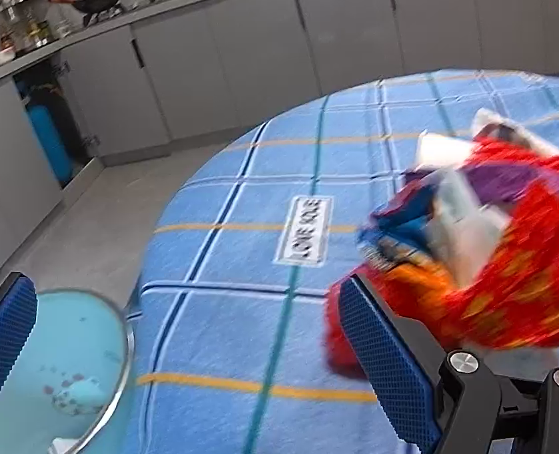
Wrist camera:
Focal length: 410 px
Estimate how far from the lens pixel [12, 159] is.
1) 241 centimeters 2) 148 centimeters 3) 634 centimeters 4) 391 centimeters
Answer:
2
How much deeper does pixel [168, 108] sit in the image than pixel [215, 176]?
1) 50 centimeters 2) 88 centimeters 3) 28 centimeters 4) 156 centimeters
Answer:
4
Guess how far pixel [252, 6] is from the lens.
1) 402 centimeters 2) 110 centimeters 3) 261 centimeters 4) 169 centimeters
Answer:
4
What distance separates pixel [183, 88] from the camera?
1) 398 centimeters 2) 278 centimeters 3) 195 centimeters
Answer:
3
What depth does the camera see pixel [73, 219] at?
1) 90 centimeters 2) 360 centimeters 3) 180 centimeters
Answer:
3
How far does pixel [256, 273] lie from the point of view of this shot?
1) 31 centimeters 2) 56 centimeters 3) 17 centimeters
Answer:
1
